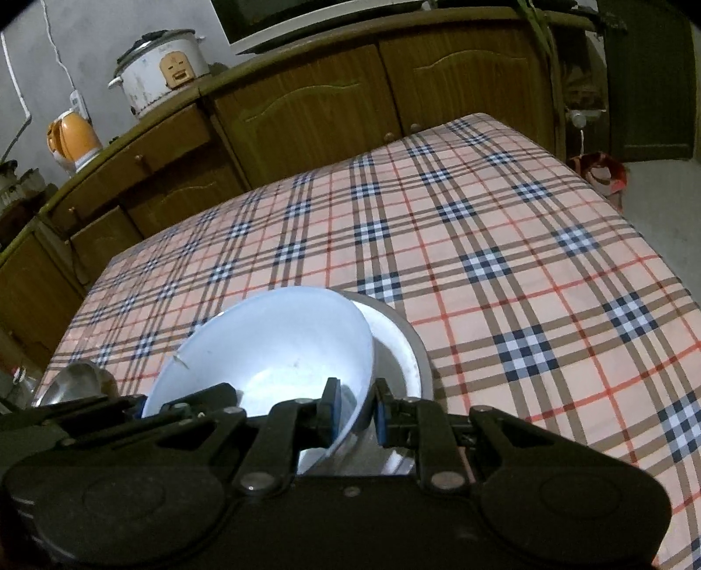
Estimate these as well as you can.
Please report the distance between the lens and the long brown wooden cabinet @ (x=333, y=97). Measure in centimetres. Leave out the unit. 55.9
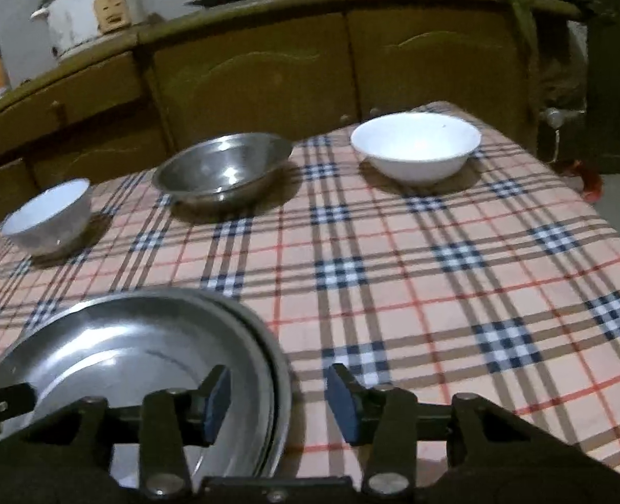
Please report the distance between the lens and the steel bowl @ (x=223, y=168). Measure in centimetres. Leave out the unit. 47.2
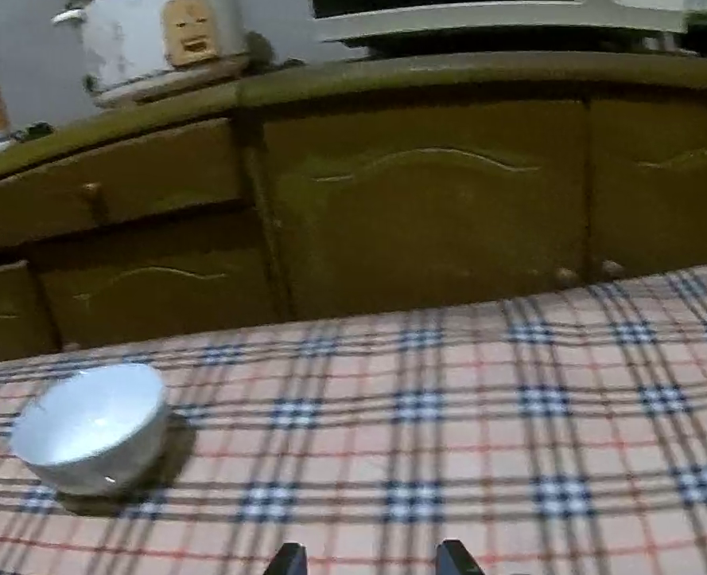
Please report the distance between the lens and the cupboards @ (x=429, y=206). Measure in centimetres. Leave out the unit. 67.2
